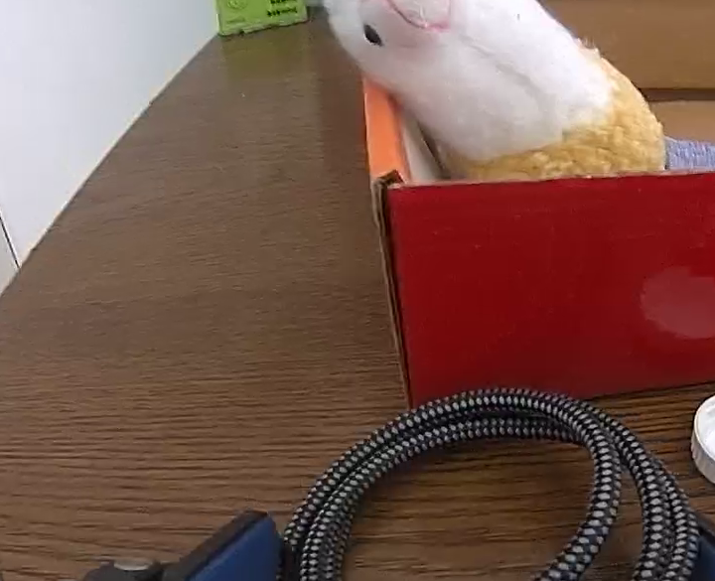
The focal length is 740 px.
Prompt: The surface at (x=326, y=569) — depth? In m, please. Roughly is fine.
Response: 0.14 m.

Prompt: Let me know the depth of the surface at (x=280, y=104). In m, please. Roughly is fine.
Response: 0.42 m.

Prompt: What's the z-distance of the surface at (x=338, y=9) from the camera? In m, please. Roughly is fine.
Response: 0.19 m.

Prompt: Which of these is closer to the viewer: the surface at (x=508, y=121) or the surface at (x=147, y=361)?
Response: The surface at (x=508, y=121).

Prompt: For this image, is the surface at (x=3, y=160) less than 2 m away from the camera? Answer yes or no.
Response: Yes.

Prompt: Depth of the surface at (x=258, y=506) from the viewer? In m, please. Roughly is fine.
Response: 0.18 m.

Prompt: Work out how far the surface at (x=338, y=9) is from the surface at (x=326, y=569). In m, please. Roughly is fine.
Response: 0.14 m.

